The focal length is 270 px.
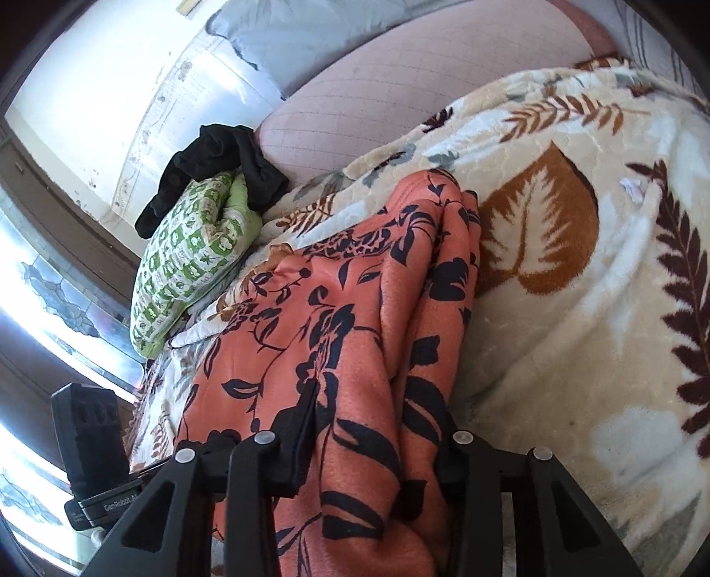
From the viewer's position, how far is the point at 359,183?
347 mm

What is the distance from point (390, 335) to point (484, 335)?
7.9cm

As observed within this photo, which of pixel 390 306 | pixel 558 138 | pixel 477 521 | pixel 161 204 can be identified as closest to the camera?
pixel 477 521

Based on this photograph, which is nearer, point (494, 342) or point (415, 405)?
point (415, 405)

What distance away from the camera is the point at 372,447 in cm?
6.9

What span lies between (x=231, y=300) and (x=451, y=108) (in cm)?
44.2

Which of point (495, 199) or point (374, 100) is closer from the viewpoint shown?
point (495, 199)

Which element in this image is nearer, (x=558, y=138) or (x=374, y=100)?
(x=558, y=138)

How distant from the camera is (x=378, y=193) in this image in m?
0.294

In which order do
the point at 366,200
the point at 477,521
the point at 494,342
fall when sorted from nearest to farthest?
the point at 477,521 < the point at 494,342 < the point at 366,200

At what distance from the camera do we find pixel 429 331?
0.099m

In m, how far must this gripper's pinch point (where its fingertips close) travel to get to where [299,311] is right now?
0.090

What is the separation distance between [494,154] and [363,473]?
0.274 metres

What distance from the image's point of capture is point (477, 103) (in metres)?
0.262

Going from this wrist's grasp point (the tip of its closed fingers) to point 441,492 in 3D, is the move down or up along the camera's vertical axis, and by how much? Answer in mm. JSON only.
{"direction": "down", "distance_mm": 17}

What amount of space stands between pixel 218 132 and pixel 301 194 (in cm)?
25.6

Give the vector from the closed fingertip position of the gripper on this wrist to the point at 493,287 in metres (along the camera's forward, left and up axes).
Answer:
(0.027, -0.083, 0.052)

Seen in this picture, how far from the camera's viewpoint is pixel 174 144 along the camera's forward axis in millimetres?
616

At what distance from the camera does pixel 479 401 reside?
0.412 ft

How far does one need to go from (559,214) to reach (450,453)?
0.571ft

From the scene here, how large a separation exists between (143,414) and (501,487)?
76.0cm

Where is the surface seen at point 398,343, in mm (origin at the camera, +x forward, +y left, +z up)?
(95, -13, -11)

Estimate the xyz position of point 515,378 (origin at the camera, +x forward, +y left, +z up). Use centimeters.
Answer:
(12.0, -7.9, -3.3)

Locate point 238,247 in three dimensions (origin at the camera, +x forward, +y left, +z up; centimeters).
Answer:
(42.1, 20.8, 11.2)

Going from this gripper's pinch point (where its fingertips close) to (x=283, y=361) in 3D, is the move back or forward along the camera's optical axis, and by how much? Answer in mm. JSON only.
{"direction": "forward", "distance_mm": 39}

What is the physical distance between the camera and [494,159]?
8.08 inches

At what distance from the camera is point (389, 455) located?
69 mm
